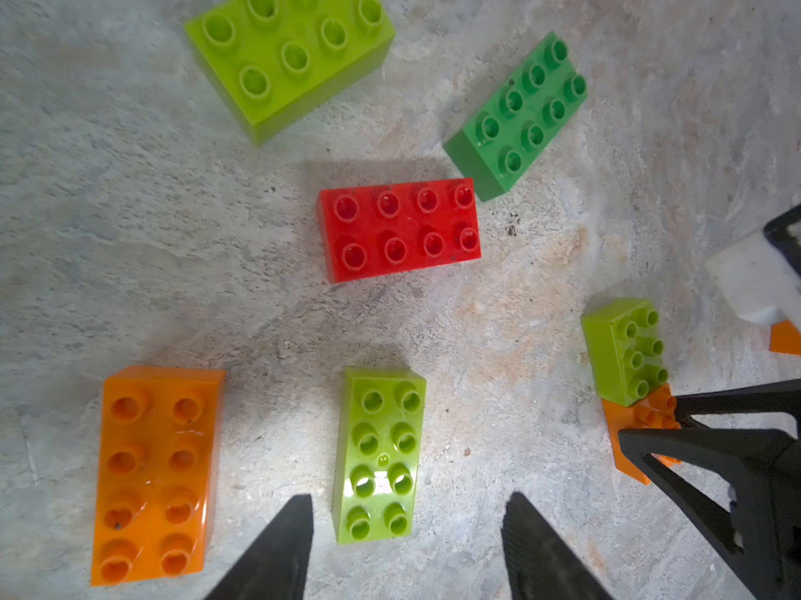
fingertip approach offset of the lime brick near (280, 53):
7.2 cm
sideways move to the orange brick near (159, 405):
left 7.8 cm
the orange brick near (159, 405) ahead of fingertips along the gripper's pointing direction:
2.0 cm
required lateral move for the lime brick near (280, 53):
left
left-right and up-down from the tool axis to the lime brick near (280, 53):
left 4.2 cm, up 11.0 cm
